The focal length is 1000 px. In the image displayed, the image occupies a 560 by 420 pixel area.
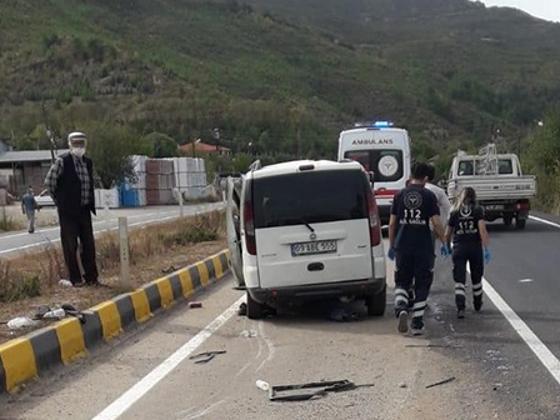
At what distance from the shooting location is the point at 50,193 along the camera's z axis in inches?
505

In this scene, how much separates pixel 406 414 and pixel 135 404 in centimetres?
213

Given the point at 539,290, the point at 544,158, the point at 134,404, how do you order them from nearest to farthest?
the point at 134,404 < the point at 539,290 < the point at 544,158

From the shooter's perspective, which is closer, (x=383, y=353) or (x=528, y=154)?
(x=383, y=353)

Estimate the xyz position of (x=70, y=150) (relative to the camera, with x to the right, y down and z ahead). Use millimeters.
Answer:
(-2641, -750, 12706)

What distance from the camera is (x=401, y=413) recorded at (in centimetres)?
710

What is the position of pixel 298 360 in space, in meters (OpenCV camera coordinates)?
(0.17, 1.40, 9.27)

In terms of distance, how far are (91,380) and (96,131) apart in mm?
64037

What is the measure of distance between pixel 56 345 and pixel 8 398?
1.37m

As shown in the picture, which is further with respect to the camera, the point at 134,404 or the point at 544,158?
the point at 544,158

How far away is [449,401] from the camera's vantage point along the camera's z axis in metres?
7.35

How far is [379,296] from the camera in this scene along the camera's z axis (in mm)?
11846

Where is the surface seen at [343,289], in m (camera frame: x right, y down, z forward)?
(0.73, 0.92, 11.50)

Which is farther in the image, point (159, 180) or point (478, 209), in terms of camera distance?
point (159, 180)

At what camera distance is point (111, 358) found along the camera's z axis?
9.81 meters

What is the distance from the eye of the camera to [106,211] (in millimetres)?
14703

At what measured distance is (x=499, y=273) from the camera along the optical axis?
1611 cm

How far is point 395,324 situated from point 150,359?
3023 millimetres

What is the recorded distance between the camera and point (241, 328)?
11.4 m

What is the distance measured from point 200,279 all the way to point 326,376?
25.9 feet

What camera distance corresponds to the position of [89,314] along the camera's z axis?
1059cm

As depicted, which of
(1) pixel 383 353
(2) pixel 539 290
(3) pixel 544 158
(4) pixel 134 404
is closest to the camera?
(4) pixel 134 404

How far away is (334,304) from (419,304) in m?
2.66
